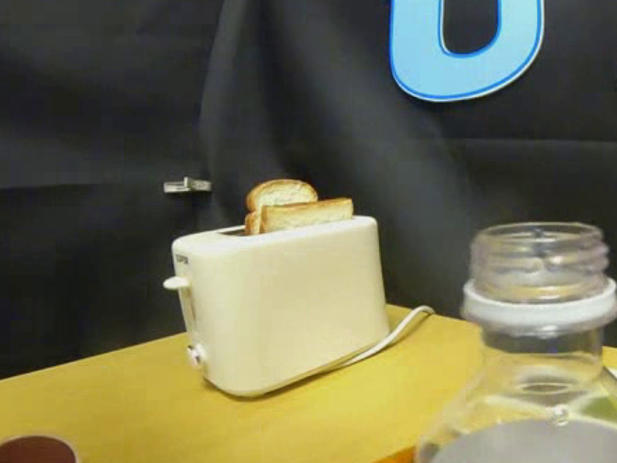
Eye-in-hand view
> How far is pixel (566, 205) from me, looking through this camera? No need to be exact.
I'd say 49 cm.
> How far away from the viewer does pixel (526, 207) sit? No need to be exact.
Estimated at 54 cm.
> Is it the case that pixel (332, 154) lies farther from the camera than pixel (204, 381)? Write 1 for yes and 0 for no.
1
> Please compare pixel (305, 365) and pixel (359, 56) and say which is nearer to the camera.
That would be pixel (305, 365).
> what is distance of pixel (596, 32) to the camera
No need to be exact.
Maybe 44 cm.
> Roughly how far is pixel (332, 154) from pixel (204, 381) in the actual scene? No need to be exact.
I'd say 50 cm.
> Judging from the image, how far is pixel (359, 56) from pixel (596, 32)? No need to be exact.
approx 41 cm
